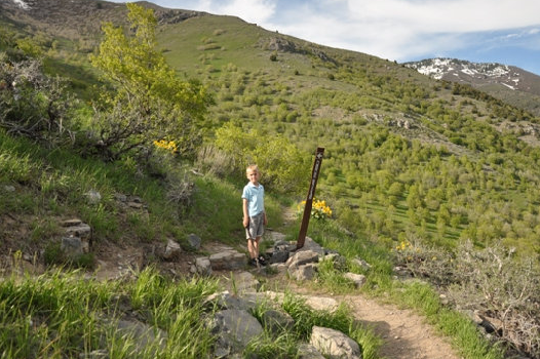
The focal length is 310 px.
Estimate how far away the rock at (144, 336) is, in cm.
210.0
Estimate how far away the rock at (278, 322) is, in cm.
292.0
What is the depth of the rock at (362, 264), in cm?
587.5
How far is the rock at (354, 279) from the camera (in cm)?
524.2
